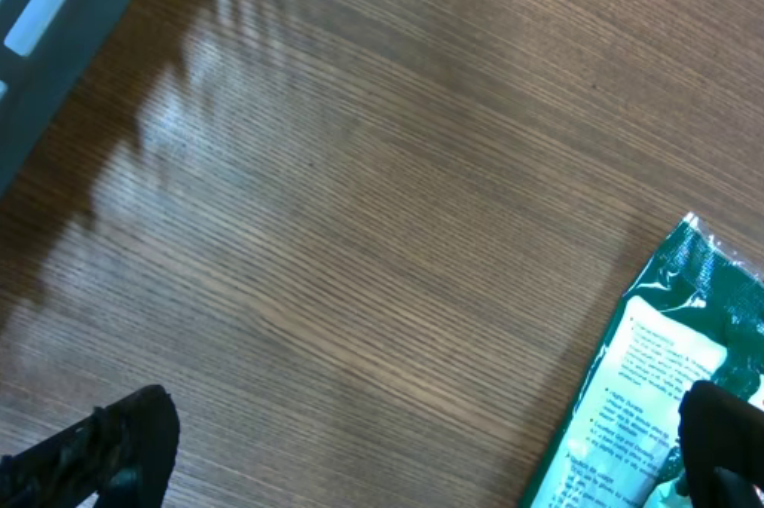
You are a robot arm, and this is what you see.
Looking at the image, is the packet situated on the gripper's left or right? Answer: right
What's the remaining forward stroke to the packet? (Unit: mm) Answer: 118
